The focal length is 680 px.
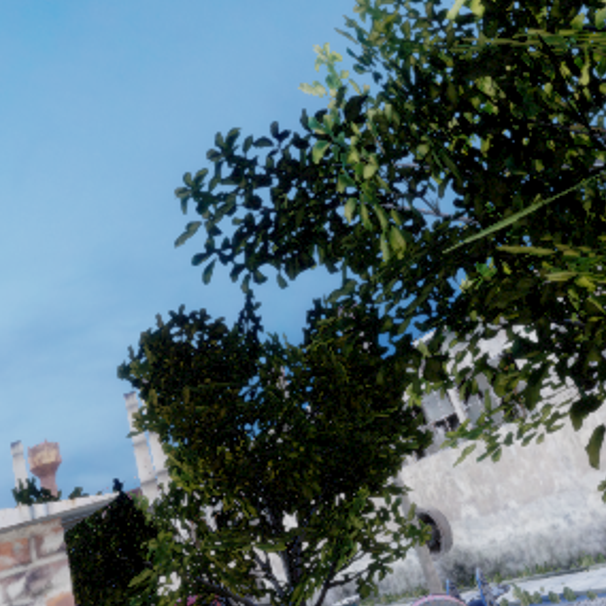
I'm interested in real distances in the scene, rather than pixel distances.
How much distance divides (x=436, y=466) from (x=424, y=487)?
1.45 metres

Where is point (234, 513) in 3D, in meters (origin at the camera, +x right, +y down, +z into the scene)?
(-0.95, 2.91, 10.33)

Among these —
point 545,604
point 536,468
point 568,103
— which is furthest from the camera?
point 536,468

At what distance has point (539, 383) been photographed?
4.09m

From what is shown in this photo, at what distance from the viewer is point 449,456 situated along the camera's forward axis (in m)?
30.9

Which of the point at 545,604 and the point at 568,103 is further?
the point at 545,604

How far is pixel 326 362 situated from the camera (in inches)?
434

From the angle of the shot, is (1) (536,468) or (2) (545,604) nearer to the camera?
(2) (545,604)

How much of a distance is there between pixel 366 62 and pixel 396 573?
33953 millimetres

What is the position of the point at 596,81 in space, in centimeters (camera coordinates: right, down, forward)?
(189, -143, 414)

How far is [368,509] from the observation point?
12.0 meters

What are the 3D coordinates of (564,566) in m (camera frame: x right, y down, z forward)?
(9.81, 9.54, 26.79)

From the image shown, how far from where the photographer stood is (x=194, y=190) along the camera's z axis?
13.9ft

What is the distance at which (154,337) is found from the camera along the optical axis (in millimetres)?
11376

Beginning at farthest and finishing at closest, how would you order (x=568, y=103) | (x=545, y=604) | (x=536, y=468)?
(x=536, y=468)
(x=545, y=604)
(x=568, y=103)

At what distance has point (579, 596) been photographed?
2200 cm

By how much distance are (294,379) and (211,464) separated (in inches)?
102

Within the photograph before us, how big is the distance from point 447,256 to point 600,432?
4.46 feet

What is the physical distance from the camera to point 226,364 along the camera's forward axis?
430 inches

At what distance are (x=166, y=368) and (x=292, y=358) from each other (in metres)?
2.05

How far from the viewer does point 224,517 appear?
12907 mm

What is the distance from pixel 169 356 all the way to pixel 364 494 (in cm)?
375
